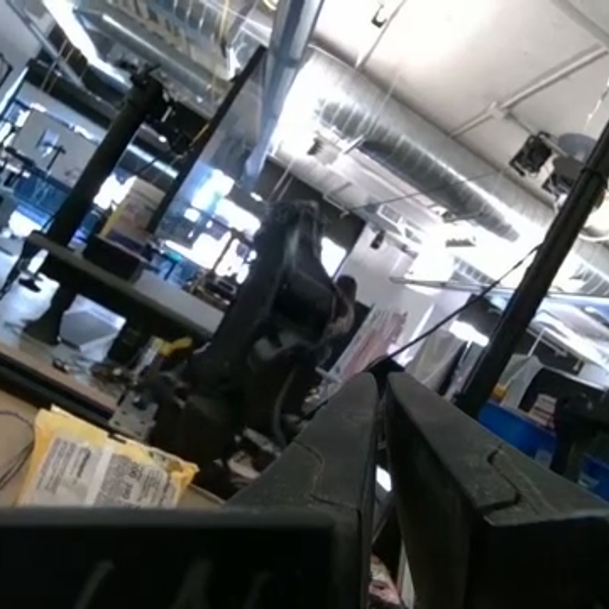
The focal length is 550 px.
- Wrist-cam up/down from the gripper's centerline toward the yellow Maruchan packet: down
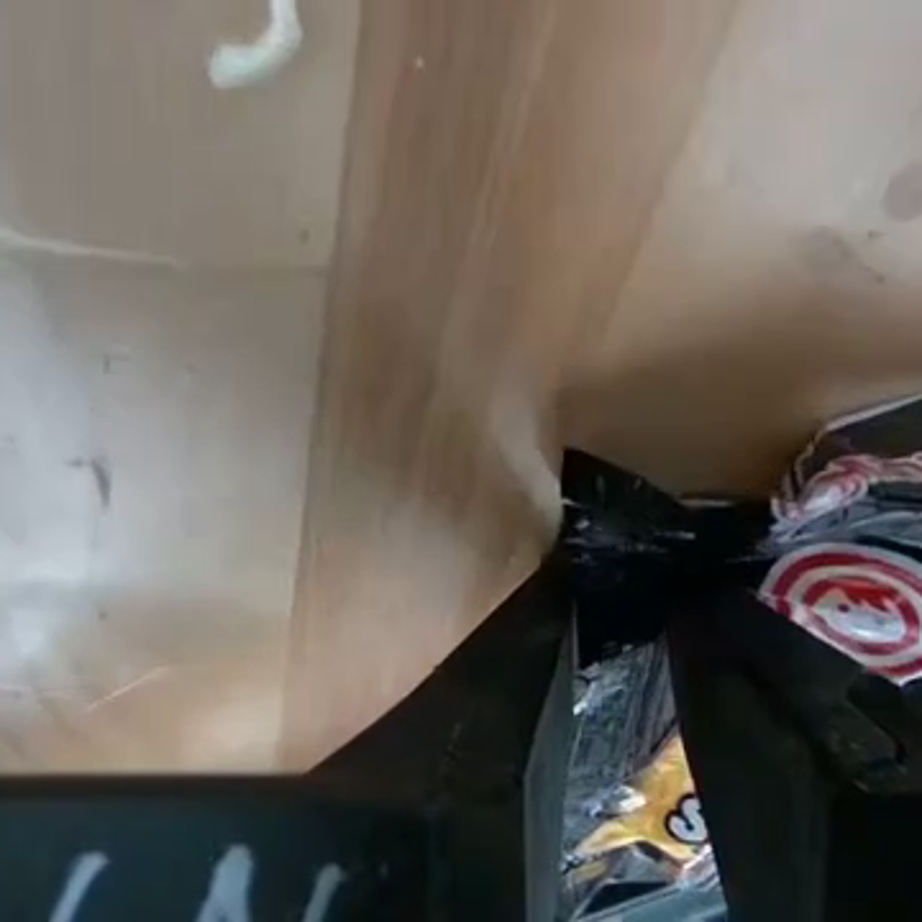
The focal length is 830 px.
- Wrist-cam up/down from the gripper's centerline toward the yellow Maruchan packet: down
